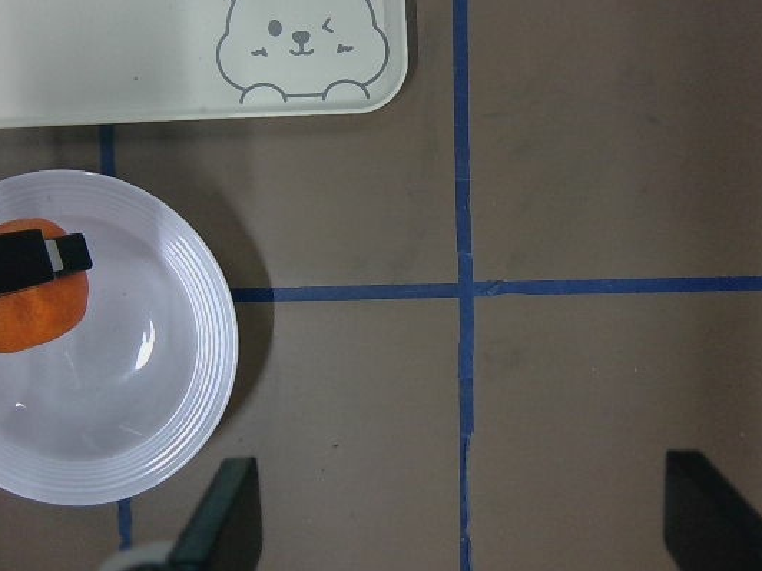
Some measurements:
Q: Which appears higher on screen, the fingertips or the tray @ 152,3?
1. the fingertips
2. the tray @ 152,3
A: 2. the tray @ 152,3
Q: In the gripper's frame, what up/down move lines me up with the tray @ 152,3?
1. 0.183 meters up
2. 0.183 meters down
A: 1. 0.183 meters up
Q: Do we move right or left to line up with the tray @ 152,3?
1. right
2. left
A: 2. left
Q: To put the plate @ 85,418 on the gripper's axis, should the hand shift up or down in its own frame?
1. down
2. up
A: 1. down
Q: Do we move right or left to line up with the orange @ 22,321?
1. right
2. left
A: 2. left
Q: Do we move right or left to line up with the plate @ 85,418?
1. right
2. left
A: 2. left
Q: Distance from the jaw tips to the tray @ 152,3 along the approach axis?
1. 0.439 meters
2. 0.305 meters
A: 2. 0.305 meters
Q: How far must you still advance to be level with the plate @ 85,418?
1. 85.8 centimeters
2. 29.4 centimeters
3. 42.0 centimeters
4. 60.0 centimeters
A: 2. 29.4 centimeters
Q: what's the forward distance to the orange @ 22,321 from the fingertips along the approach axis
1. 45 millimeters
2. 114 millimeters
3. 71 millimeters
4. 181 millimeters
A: 4. 181 millimeters
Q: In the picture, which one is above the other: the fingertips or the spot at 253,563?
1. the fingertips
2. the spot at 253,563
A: 1. the fingertips
